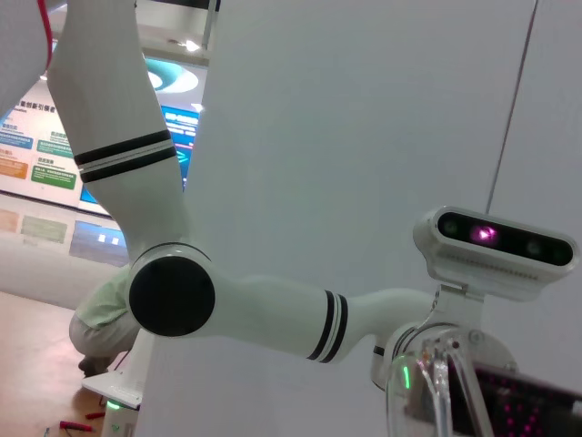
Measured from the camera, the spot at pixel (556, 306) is 68.1 cm away.
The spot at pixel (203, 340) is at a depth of 73.2 cm.
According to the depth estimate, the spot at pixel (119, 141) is 37.7 cm from the camera.
